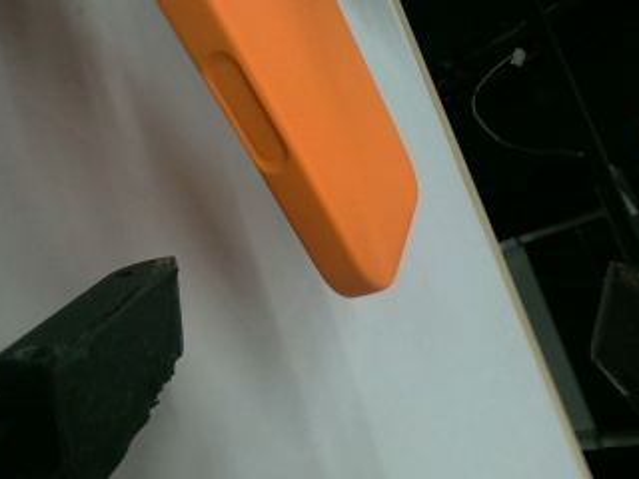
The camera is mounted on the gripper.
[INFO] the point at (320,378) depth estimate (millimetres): 183
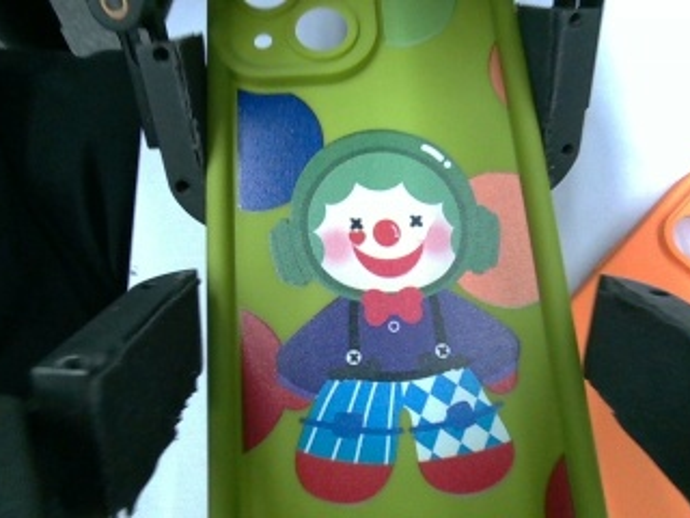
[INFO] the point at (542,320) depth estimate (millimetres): 85
